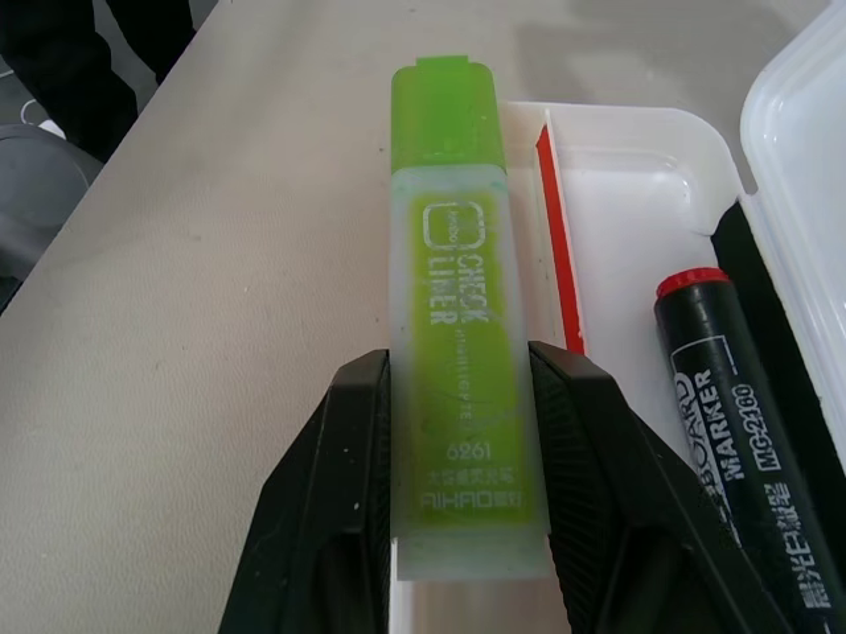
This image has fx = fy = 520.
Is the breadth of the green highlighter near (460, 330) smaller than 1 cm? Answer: no
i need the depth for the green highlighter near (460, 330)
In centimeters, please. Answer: ~8.8 cm
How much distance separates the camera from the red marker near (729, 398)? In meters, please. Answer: ~0.107 m
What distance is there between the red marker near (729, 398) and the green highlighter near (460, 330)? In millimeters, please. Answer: ~62 mm
